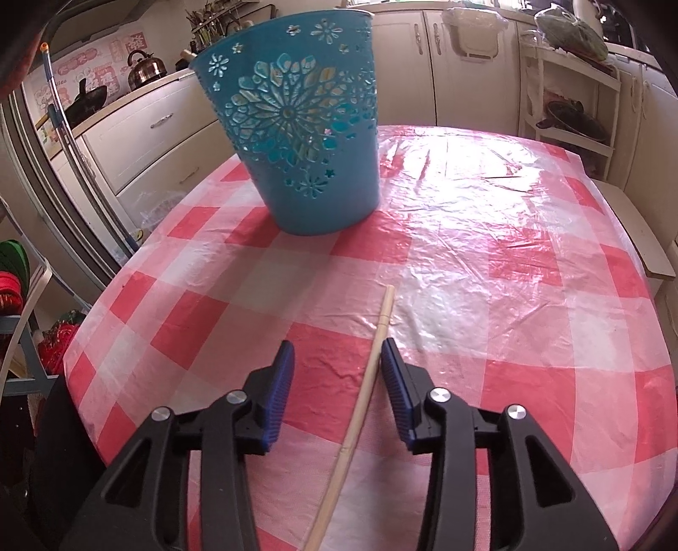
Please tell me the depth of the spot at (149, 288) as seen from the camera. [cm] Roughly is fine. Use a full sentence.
In camera coordinates, the spot at (149, 288) has a depth of 21cm.
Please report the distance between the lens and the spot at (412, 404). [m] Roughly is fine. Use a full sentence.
From the lens, the spot at (412, 404) is about 0.08m away.
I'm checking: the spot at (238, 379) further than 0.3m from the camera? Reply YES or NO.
NO
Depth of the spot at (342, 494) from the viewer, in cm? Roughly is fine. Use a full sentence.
From where the picture was taken, the spot at (342, 494) is about 9cm away.
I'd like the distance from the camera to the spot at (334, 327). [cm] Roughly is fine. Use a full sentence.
Along the camera's viewing axis, the spot at (334, 327) is 15cm out.
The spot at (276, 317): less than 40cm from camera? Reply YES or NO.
YES
